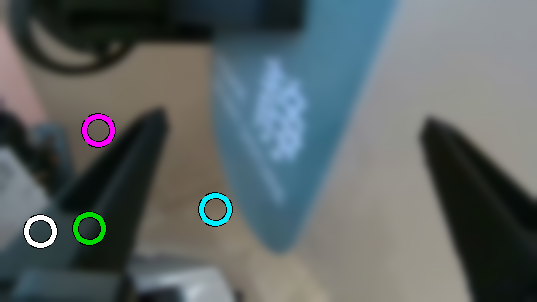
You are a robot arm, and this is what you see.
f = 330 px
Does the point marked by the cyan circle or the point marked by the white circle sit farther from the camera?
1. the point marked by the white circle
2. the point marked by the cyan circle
2
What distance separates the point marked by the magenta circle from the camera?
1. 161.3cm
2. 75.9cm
2
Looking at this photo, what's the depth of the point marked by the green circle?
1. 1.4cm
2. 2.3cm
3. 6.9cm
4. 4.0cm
3
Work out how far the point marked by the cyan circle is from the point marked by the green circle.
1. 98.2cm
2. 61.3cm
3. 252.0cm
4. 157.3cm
1
